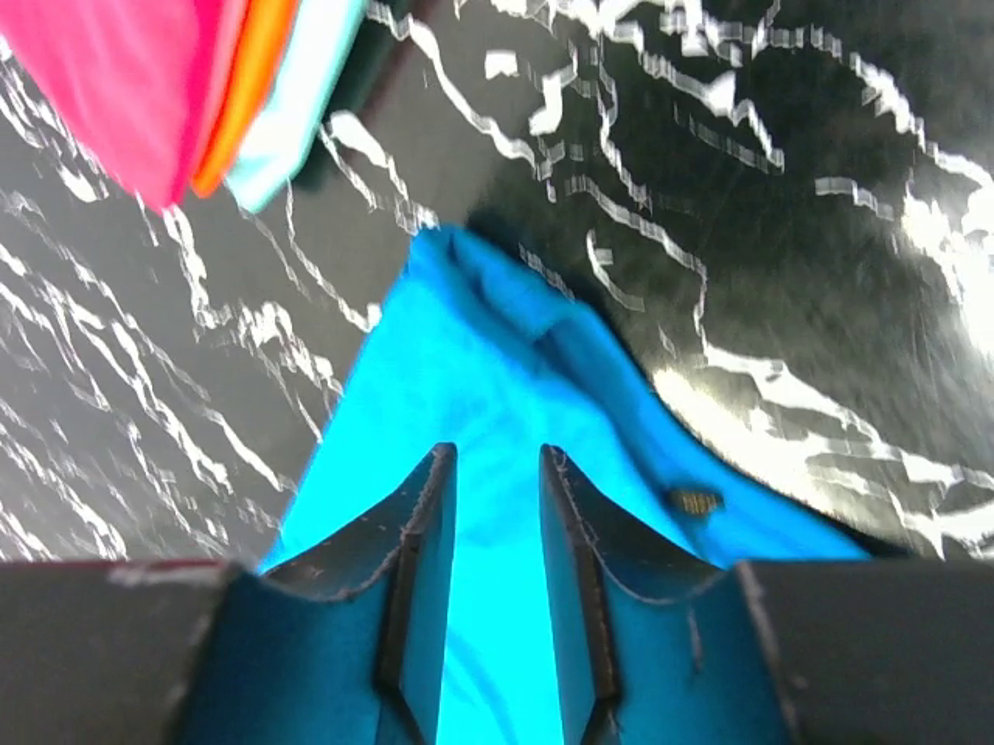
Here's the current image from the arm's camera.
Operator: Is the pointing axis of your fingers within 0.7 in of the blue cloth at pixel (468, 373)?
(A) No
(B) Yes
Robot: A
Operator: If I'm looking through this camera, how far away is the blue cloth at pixel (468, 373)?
(A) 6 in
(B) 9 in
Robot: B
